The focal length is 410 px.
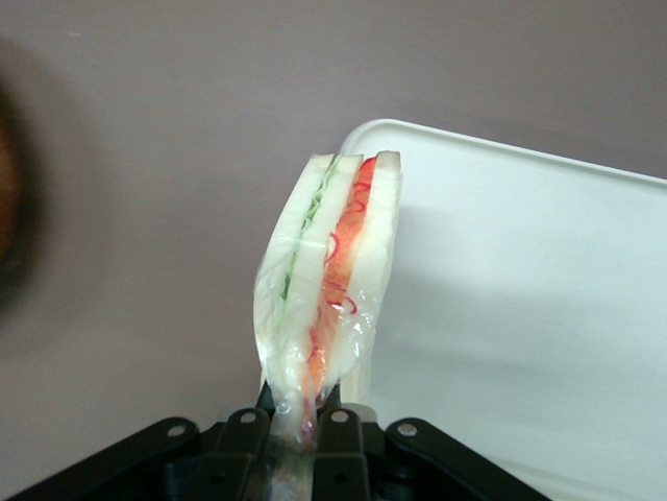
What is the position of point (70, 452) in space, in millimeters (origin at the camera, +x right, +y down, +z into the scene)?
(-256, 189, 386)

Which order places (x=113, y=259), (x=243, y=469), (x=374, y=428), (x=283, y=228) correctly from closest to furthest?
1. (x=243, y=469)
2. (x=374, y=428)
3. (x=283, y=228)
4. (x=113, y=259)

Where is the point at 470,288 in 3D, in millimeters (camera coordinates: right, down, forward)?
(107, 26, 321)

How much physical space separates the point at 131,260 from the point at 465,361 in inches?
11.69

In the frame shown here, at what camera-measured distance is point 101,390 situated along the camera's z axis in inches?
14.71

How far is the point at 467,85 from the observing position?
30.3cm

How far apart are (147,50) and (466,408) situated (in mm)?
393

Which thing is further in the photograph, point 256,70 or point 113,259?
point 113,259

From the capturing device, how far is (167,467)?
0.332ft

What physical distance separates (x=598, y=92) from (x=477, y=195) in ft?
0.366

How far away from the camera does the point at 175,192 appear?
1.114ft

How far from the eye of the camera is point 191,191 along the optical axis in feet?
1.109

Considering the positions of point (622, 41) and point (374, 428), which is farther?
point (622, 41)

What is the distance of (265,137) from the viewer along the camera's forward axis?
0.325m

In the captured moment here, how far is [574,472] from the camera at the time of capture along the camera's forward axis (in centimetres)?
33.3

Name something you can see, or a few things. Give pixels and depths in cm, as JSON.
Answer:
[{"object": "sandwich", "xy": [331, 273], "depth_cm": 14.3}]

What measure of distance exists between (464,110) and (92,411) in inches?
16.60

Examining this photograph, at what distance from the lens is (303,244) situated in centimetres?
14.9
